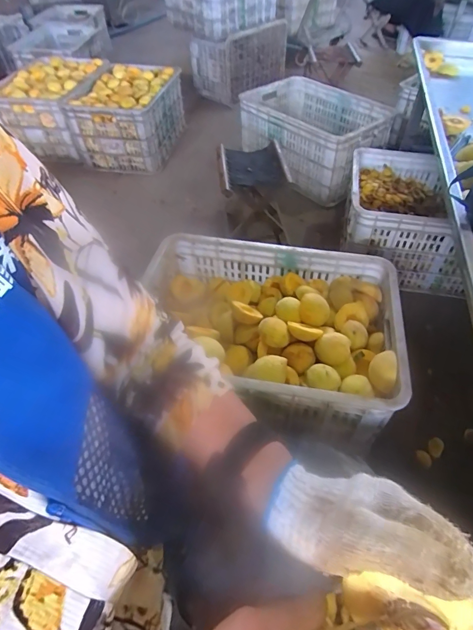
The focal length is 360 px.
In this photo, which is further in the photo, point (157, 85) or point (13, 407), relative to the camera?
point (157, 85)

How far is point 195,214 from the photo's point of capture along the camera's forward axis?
1392 mm

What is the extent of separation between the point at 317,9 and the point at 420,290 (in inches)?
74.12

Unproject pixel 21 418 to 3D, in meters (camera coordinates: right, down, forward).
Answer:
(-0.099, 0.047, 0.177)

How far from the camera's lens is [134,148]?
1.426 m

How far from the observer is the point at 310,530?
0.229 metres

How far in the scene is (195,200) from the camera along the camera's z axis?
1.426 meters

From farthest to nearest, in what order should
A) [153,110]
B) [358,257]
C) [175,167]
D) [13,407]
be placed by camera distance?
[175,167], [153,110], [358,257], [13,407]

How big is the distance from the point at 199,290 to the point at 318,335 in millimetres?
319

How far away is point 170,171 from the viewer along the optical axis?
1.520 m

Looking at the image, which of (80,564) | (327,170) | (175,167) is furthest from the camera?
(175,167)

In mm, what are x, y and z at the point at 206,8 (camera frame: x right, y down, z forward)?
(-125, -1274, 1394)

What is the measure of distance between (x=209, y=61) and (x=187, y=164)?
62.9 cm

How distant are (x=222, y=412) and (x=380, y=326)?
568mm

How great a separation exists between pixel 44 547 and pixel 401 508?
0.655 feet

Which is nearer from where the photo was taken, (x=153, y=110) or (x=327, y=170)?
(x=327, y=170)

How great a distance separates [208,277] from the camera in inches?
36.68

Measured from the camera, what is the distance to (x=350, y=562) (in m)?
0.211

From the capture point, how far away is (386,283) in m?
0.757

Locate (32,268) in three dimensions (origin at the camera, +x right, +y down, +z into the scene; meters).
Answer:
(-0.106, -0.025, 0.192)

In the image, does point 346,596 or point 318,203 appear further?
point 318,203

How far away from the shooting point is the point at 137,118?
129.5 cm

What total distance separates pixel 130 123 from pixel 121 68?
17.10 inches
